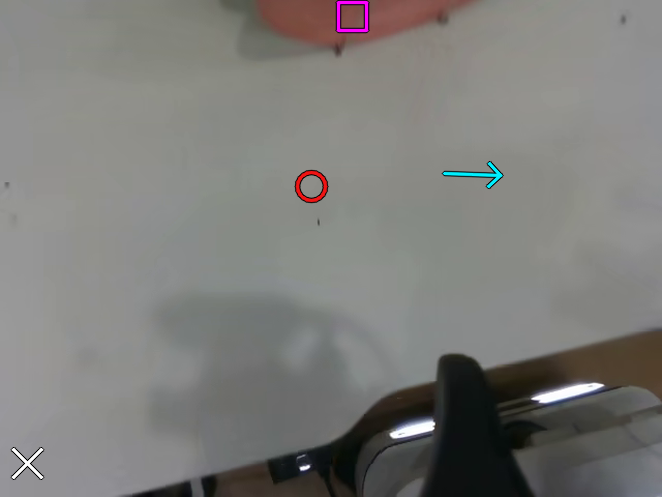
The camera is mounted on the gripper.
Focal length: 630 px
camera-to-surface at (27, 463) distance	431mm
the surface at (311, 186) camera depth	463mm
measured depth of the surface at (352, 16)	430mm
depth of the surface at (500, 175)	477mm
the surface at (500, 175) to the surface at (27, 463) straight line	389mm
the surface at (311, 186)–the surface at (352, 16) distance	119mm
